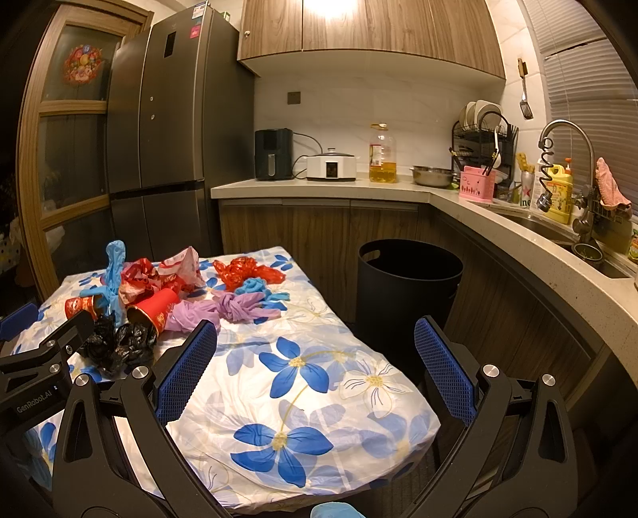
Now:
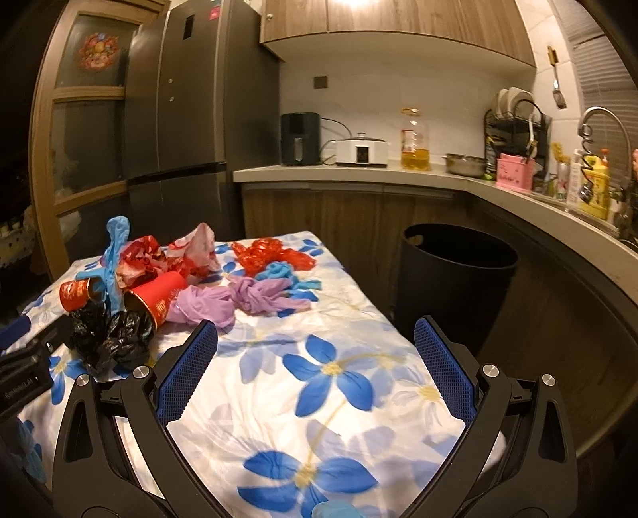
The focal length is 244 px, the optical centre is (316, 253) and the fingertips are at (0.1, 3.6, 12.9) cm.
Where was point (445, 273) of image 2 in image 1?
[394, 286]
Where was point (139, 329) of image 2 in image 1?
[147, 337]
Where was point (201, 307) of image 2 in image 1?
[194, 317]
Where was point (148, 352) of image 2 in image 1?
[152, 355]
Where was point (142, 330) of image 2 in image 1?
[149, 338]
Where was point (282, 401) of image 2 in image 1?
[260, 387]
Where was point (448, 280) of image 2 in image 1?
[397, 292]
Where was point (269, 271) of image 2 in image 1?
[246, 286]
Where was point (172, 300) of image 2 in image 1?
[168, 313]
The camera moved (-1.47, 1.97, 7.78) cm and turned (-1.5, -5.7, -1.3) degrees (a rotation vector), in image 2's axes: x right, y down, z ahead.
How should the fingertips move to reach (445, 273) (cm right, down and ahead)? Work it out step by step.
Same point in image 1: (394, 286)
Lens distortion: too large to triangulate
Estimated depth ≈ 30.0 cm
Right of the camera ≈ 17.7 cm
Down from the camera ≈ 2.8 cm
From the fingertips = (right, down, depth) - fingertips = (17.7, 2.8, 30.0) - (0.1, 3.6, 12.9) = (17.6, -0.8, 17.1) cm
Between the fingers? no
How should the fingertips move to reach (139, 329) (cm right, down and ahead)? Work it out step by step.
Same point in image 1: (147, 337)
Lens distortion: too large to triangulate
Estimated depth ≈ 20.4 cm
Right of the camera ≈ -19.3 cm
Down from the camera ≈ 8.3 cm
From the fingertips = (right, down, depth) - fingertips = (-19.3, 8.3, 20.4) - (0.1, 3.6, 12.9) = (-19.4, 4.7, 7.5) cm
Between the fingers? no
